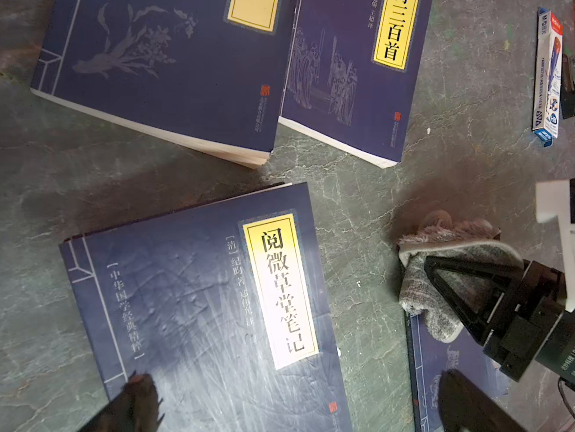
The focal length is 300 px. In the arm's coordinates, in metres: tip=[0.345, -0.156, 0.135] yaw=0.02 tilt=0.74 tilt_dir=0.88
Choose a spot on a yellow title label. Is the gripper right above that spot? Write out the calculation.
Yellow title label: at (271, 235)
Where the gripper would land: (221, 322)
Error right in the picture ~ 0.025 m
Error up in the picture ~ 0.048 m
Picture right, in the arm's axes = (cos(yaw), sin(yaw)) = (cos(0.02), sin(0.02)) = (1.000, 0.020)
Picture up, in the arm's axes = (-sin(yaw), cos(yaw)) = (-0.020, 1.000)
Move = error right * picture right + error up * picture up = 0.025 * (1.000, 0.020) + 0.048 * (-0.020, 1.000) = (0.024, 0.049) m
New position = tip + move = (0.345, -0.156) + (0.024, 0.049) = (0.369, -0.107) m
Length of the move = sqrt(0.024**2 + 0.049**2) = 0.055 m
Lined up (within 0.02 m)? 0.055 >= 0.02, so no
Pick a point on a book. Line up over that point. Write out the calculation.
Book: at (201, 299)
Where the gripper would land: (221, 322)
Error right in the picture ~ -0.012 m
Error up in the picture ~ 0.014 m
Picture right, in the arm's axes = (cos(yaw), sin(yaw)) = (cos(0.02), sin(0.02)) = (1.000, 0.020)
Picture up, in the arm's axes = (-sin(yaw), cos(yaw)) = (-0.020, 1.000)
Move = error right * picture right + error up * picture up = -0.012 * (1.000, 0.020) + 0.014 * (-0.020, 1.000) = (-0.012, 0.014) m
New position = tip + move = (0.345, -0.156) + (-0.012, 0.014) = (0.333, -0.142) m
Length of the move = sqrt((-0.012)**2 + 0.014**2) = 0.018 m
Lined up before moving (within 0.02 m)? 0.018 < 0.02, so yes
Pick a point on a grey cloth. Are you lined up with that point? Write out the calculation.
Grey cloth: at (466, 242)
Where the gripper would land: (221, 322)
Error right in the picture ~ 0.206 m
Error up in the picture ~ 0.042 m
Picture right, in the arm's axes = (cos(yaw), sin(yaw)) = (cos(0.02), sin(0.02)) = (1.000, 0.020)
Picture up, in the arm's axes = (-sin(yaw), cos(yaw)) = (-0.020, 1.000)
Move = error right * picture right + error up * picture up = 0.206 * (1.000, 0.020) + 0.042 * (-0.020, 1.000) = (0.205, 0.046) m
New position = tip + move = (0.345, -0.156) + (0.205, 0.046) = (0.550, -0.110) m
Length of the move = sqrt(0.205**2 + 0.046**2) = 0.210 m
Lined up (within 0.02 m)? 0.210 >= 0.02, so no
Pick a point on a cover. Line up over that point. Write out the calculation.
Cover: at (166, 43)
Where the gripper would land: (221, 322)
Error right in the picture ~ -0.032 m
Error up in the picture ~ 0.157 m
Picture right, in the arm's axes = (cos(yaw), sin(yaw)) = (cos(0.02), sin(0.02)) = (1.000, 0.020)
Picture up, in the arm's axes = (-sin(yaw), cos(yaw)) = (-0.020, 1.000)
Move = error right * picture right + error up * picture up = -0.032 * (1.000, 0.020) + 0.157 * (-0.020, 1.000) = (-0.035, 0.156) m
New position = tip + move = (0.345, -0.156) + (-0.035, 0.156) = (0.310, 0.000) m
Length of the move = sqrt((-0.035)**2 + 0.156**2) = 0.160 m
Lined up before moving (within 0.02 m)? 0.160 >= 0.02, so no
